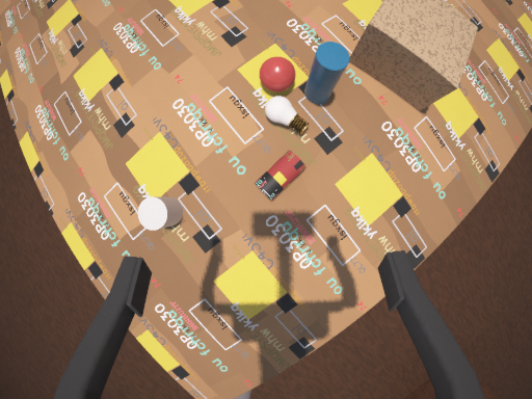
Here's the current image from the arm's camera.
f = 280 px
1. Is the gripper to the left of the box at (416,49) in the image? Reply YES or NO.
YES
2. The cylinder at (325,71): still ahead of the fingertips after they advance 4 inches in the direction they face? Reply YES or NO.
YES
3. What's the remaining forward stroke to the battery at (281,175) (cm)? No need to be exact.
15 centimeters
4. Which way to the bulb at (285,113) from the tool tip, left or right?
right
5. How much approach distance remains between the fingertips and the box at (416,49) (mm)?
185 millimeters
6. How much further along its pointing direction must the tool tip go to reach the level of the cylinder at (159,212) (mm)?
110 millimeters
